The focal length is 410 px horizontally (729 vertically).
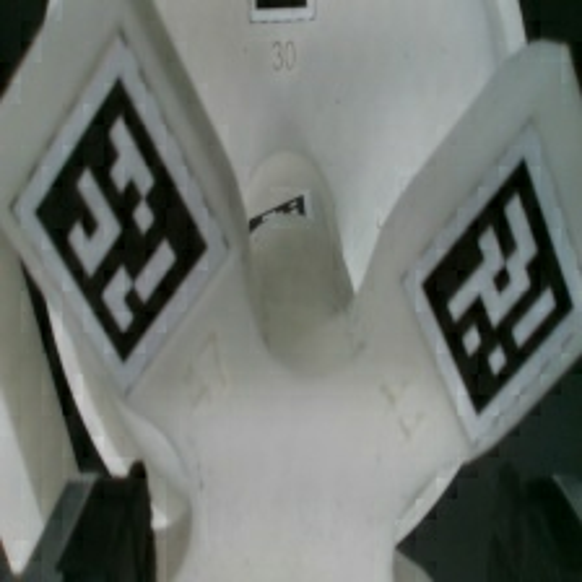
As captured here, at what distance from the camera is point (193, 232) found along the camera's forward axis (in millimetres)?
69

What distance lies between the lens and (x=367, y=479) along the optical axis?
7.0 centimetres

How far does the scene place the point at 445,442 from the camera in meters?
0.068

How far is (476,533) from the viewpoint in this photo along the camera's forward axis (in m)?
0.225

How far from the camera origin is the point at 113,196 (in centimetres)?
6.7

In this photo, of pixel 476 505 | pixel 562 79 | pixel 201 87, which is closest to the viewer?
pixel 562 79

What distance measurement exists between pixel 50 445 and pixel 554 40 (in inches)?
9.65

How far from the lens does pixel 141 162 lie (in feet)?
0.216

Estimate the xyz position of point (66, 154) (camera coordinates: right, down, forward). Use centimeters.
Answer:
(-3.6, -1.2, 6.5)

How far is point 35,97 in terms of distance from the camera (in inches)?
2.48

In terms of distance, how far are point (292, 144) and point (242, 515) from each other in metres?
0.113

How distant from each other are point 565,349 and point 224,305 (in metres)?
0.061

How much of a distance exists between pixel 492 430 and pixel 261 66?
12.2 centimetres

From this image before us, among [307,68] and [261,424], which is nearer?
[261,424]

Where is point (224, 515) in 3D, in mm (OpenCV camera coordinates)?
(-13, 24, 78)

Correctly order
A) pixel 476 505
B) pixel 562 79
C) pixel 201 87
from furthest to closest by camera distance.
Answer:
pixel 476 505, pixel 201 87, pixel 562 79

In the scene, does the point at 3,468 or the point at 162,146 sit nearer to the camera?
the point at 162,146

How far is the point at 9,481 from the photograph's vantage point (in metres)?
0.179

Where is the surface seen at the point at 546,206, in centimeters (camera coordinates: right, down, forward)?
(4.2, -0.7, 6.8)

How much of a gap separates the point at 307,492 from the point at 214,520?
0.020 m

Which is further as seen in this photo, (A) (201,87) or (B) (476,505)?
(B) (476,505)

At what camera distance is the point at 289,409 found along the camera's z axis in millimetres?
66
